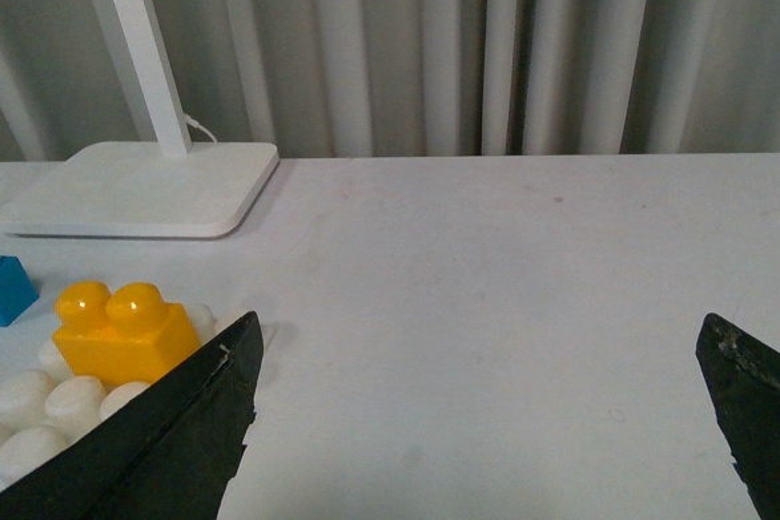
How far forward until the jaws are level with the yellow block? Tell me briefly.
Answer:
Something like 4.7 inches.
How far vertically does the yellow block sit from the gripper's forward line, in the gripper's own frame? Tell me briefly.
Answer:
Moving 4.6 inches down aligns it.
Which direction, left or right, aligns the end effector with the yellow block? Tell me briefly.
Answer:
Left.
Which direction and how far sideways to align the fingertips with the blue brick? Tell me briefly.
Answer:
11.4 inches to the left, roughly.
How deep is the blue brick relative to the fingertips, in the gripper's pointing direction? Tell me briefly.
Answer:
About 8.2 inches, forward only.
